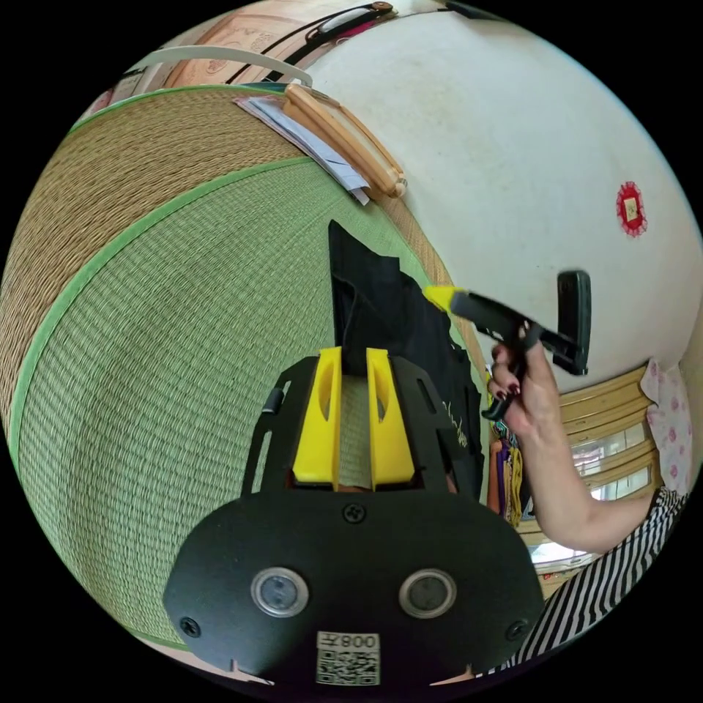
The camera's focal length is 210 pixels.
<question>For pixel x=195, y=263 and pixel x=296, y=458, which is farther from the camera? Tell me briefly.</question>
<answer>It would be pixel x=195, y=263.</answer>
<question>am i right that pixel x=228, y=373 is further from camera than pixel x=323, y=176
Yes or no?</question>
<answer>no</answer>
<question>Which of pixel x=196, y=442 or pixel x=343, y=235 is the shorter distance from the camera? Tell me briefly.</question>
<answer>Pixel x=196, y=442 is closest.</answer>
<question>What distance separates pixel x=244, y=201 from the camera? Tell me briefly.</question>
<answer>Close to 13.1 cm.</answer>
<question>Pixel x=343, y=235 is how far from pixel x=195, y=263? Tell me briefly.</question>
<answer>They're about 18.6 cm apart.</answer>
